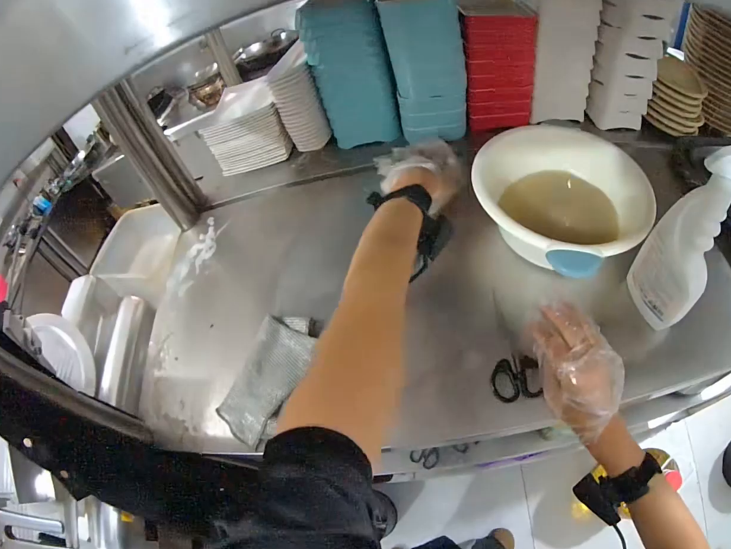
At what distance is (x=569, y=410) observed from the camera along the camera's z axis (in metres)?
0.31

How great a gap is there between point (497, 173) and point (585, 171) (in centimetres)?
13.9

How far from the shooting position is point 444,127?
2.098ft

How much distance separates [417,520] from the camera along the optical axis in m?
1.12

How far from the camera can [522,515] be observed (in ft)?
3.38

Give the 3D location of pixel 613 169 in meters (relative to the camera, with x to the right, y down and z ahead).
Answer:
(0.372, -0.172, 0.451)

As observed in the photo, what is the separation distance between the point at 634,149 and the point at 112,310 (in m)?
1.36

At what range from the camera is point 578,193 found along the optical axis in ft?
1.51

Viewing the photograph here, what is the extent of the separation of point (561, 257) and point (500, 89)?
38.8 centimetres

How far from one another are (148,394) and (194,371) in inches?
4.16

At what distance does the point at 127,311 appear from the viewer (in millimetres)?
737

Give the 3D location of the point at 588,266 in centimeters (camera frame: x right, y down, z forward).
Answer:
(24.0, -1.1, 34.4)

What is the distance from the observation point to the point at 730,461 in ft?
2.57

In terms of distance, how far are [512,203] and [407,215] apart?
224 mm

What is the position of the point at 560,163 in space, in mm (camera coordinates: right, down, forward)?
(289, -175, 481)

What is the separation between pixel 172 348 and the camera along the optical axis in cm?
52.0

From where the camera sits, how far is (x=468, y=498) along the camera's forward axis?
1135mm
